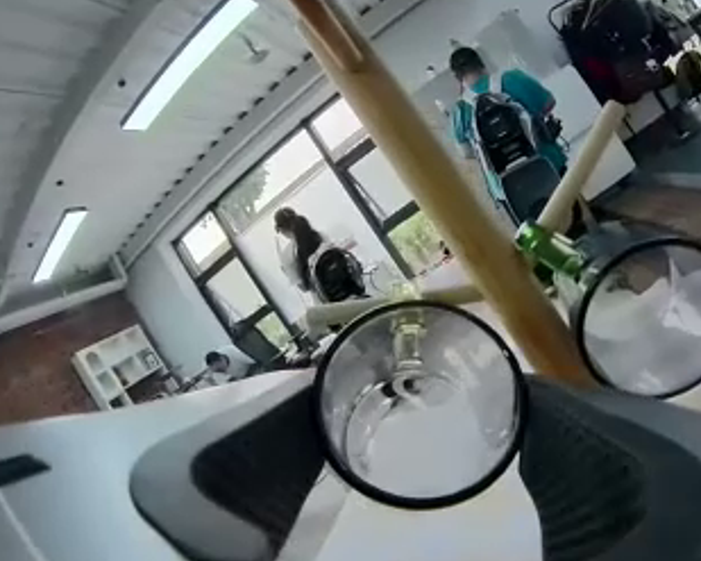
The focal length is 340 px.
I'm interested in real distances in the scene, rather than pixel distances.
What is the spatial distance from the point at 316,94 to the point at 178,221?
2456 mm

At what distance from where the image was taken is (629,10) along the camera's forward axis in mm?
1539

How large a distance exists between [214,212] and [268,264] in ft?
3.365

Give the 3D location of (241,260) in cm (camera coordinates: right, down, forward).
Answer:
(-138.9, -23.5, 443.4)

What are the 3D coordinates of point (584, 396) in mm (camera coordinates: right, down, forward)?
(51, 29, 66)

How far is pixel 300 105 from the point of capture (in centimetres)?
342.5

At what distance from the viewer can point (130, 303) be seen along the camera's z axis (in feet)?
16.120

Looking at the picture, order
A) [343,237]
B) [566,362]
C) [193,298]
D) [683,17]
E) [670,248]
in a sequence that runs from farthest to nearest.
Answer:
[193,298] → [343,237] → [683,17] → [566,362] → [670,248]

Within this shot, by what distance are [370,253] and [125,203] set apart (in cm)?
288.5

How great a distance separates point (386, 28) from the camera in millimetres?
2753

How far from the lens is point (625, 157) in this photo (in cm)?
200.7

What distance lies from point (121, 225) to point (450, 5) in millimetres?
4565

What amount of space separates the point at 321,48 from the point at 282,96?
12.327 feet

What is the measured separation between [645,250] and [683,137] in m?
3.237

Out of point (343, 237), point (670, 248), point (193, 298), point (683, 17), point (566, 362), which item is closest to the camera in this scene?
point (670, 248)

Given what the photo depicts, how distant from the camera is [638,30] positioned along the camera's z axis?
1.580 m

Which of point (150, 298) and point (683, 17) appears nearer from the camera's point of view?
point (683, 17)

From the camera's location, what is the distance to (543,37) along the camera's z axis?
2248mm

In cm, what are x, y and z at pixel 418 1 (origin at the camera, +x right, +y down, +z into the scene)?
(54.1, -264.5, 256.0)

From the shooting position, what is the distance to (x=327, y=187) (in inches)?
151.26

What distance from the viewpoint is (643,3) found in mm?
1538

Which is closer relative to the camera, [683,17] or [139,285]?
[683,17]

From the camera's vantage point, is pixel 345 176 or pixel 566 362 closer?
pixel 566 362
